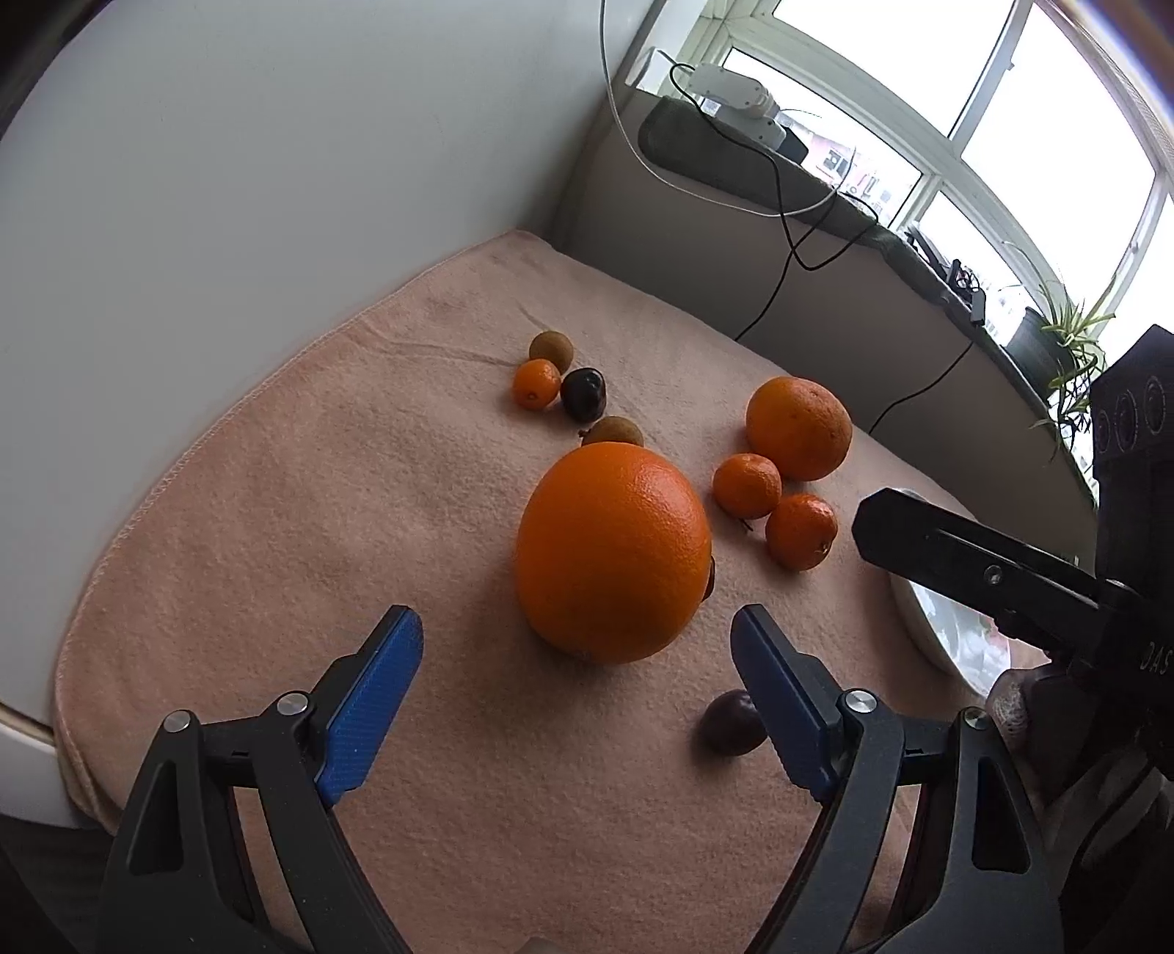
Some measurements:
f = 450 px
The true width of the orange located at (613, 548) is 59 mm.
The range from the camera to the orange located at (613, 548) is 120 mm.
